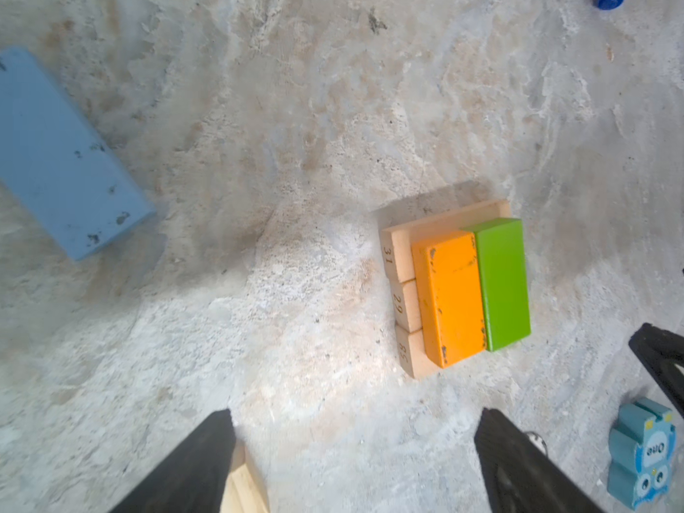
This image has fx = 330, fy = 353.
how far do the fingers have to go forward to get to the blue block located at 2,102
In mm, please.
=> Something like 51mm.
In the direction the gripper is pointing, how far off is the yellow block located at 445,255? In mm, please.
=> Approx. 72mm.
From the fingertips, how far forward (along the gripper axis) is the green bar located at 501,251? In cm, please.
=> Still 8cm.
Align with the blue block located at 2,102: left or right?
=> The blue block located at 2,102? left.
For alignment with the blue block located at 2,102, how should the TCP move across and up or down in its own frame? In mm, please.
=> To line the gripper up with the blue block located at 2,102 in its own frame, it should move 110mm left and 78mm up.
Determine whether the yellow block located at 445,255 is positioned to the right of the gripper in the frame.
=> Yes
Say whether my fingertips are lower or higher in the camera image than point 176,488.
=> The fingertips are higher in the camera image.
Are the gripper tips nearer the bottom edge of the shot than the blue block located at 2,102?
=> Yes.
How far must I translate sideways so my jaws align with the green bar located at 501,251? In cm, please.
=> Roughly 7cm right for the green bar located at 501,251.
